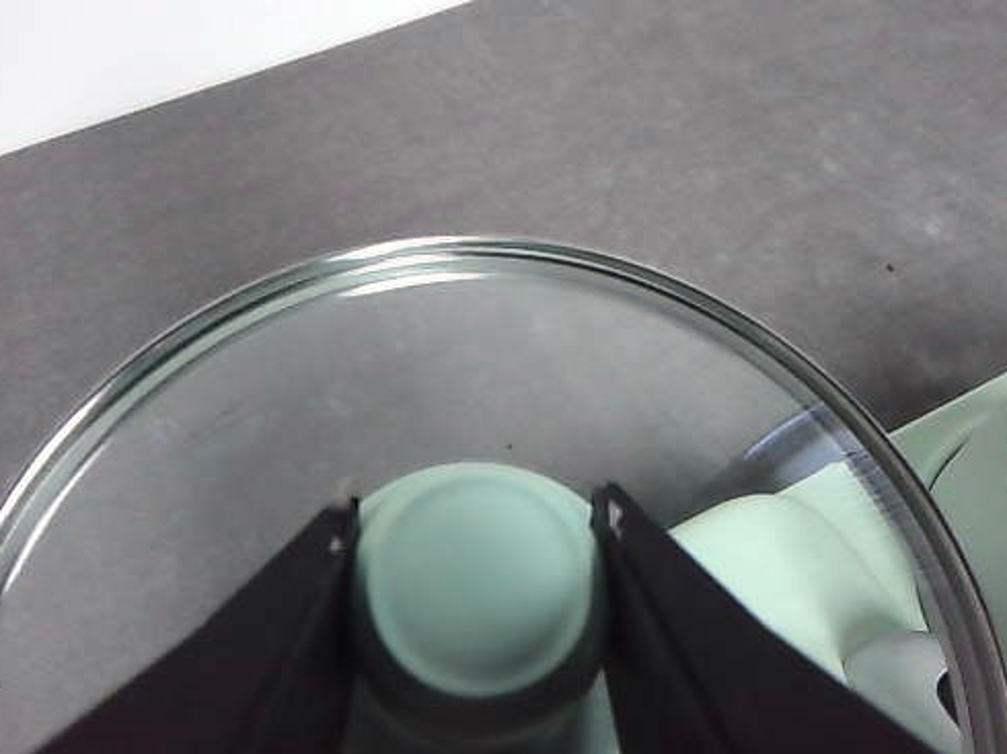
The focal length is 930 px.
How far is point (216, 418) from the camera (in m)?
0.172
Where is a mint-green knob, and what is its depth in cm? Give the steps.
Position in the image: (477, 588)
Opposite edges: (478, 463), (478, 740)
Span in the image = 740 − 463 = 277 px
Real span ≈ 3.0 cm
Depth = focal length × real span ÷ span in the image = 930 × 3.0 ÷ 277 = 10.1 cm
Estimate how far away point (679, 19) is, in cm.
59.5
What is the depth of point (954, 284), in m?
0.482
